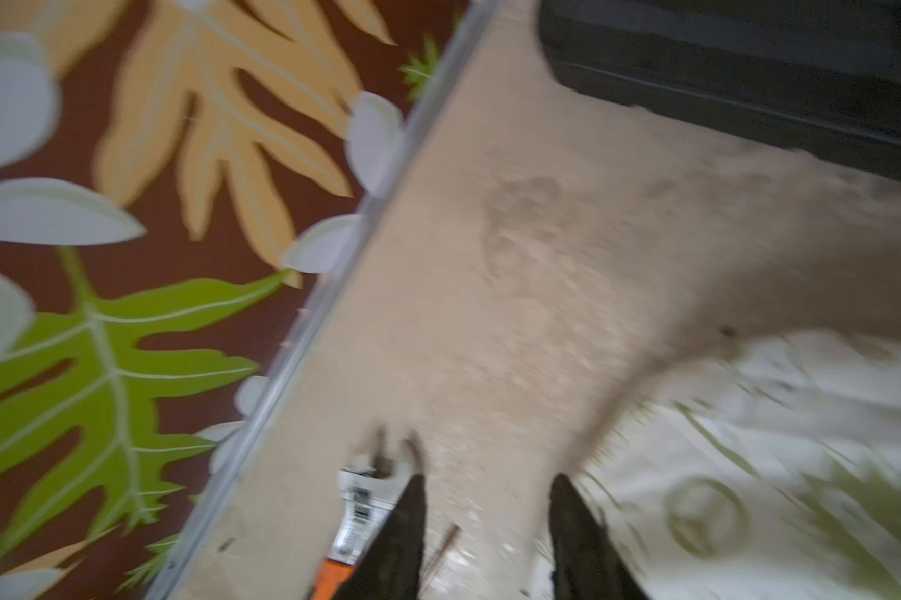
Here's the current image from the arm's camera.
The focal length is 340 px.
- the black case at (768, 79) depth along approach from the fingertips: 12.6 cm.
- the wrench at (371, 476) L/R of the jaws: Left.
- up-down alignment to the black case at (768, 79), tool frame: 10.3 cm up.
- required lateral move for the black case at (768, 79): Right.
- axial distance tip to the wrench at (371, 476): 9.5 cm.
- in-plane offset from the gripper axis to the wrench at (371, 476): 7.8 cm left and 11.6 cm down.
